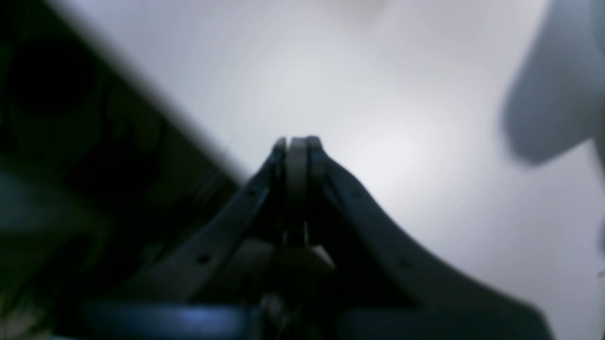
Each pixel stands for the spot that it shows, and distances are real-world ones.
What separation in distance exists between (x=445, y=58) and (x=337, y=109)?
115 millimetres

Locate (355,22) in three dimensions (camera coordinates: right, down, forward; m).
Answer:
(0.040, -0.111, 0.194)

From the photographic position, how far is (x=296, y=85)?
0.578 ft

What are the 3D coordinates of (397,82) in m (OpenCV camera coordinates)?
(0.074, -0.068, 0.202)

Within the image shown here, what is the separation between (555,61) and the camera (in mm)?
270

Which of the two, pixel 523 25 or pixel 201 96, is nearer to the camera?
pixel 201 96

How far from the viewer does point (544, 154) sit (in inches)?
9.99

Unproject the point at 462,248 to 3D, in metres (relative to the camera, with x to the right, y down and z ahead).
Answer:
(0.131, 0.065, 0.211)

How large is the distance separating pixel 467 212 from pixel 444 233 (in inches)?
1.16

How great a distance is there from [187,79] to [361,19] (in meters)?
0.134

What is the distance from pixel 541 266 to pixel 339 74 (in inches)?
10.28

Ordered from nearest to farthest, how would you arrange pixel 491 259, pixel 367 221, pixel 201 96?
pixel 367 221 → pixel 201 96 → pixel 491 259

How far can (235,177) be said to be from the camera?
0.158 meters

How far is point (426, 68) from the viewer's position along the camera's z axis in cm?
21.3

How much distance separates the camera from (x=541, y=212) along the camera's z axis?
24.7cm

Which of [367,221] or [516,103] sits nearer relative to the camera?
[367,221]

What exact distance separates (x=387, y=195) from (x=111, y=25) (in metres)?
0.202

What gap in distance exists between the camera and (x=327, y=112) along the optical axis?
182mm

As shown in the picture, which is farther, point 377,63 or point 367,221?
point 377,63

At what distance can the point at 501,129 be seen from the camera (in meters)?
0.235

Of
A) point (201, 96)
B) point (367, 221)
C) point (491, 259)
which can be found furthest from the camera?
point (491, 259)

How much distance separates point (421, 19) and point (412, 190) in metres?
0.143

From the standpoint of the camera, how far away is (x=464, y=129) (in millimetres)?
221
